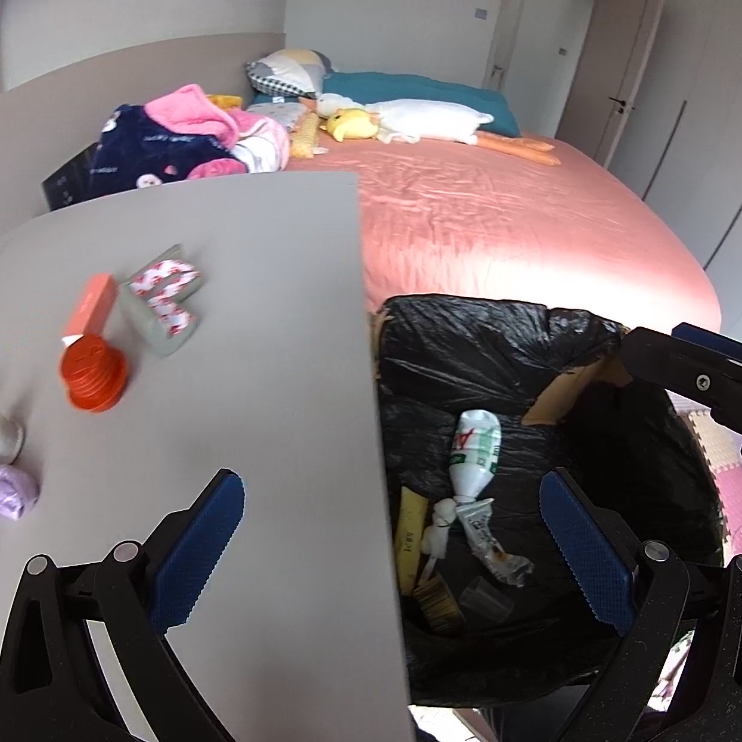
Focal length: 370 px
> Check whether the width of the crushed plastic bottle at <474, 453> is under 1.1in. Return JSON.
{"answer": false}
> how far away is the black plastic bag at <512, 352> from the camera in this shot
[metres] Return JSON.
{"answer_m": 0.421}
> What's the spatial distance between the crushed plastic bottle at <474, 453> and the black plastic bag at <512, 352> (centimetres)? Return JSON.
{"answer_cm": 14.1}
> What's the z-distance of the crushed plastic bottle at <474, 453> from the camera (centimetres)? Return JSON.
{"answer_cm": 46.7}
